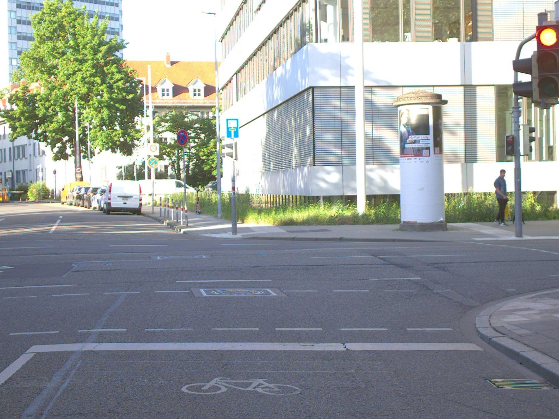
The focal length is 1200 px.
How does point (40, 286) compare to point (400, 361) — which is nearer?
point (400, 361)

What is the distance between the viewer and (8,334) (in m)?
12.7

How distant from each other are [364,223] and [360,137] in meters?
7.88

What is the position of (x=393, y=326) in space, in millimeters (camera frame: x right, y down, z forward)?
(1259, 1288, 13211)

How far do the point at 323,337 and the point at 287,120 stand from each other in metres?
46.9

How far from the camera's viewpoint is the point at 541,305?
49.5 ft

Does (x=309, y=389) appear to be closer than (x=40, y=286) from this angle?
Yes

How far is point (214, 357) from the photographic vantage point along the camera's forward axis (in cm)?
1073

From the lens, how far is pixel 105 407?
8.40 m

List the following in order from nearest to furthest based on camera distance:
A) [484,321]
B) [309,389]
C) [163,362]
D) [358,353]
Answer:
1. [309,389]
2. [163,362]
3. [358,353]
4. [484,321]

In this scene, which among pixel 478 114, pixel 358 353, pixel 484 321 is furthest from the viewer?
pixel 478 114

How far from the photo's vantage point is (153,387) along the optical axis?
9.25 m

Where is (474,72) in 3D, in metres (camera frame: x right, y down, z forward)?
(7.74, -5.40, 47.56)

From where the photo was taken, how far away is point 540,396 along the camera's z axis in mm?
9095

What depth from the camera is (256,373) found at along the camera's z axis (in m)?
9.95

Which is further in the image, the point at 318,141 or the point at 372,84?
the point at 318,141

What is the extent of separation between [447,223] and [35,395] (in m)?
28.1

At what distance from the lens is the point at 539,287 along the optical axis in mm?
17648

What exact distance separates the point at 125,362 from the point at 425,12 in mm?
38916

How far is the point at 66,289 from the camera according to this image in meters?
17.6

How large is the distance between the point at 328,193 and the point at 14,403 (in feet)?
127

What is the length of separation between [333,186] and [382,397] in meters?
38.2

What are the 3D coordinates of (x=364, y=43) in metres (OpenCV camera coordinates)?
(3.34, -6.47, 47.02)
